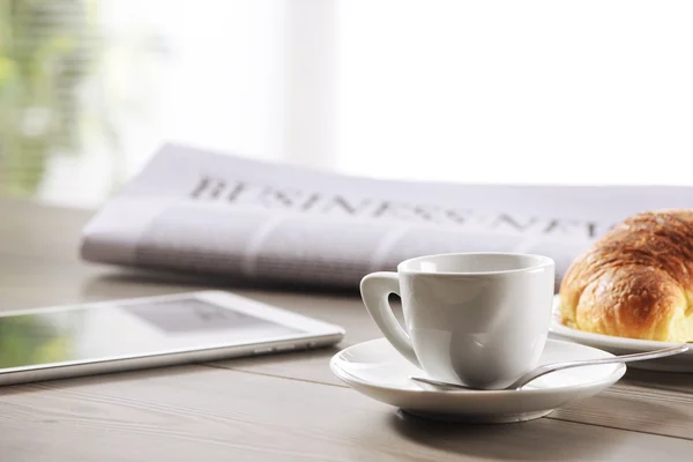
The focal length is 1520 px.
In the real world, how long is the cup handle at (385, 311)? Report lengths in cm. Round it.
5 cm.

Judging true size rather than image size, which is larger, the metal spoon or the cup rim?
The metal spoon.

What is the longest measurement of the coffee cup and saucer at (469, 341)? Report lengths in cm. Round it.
12 cm.

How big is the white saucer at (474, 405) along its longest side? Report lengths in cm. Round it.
12 cm.

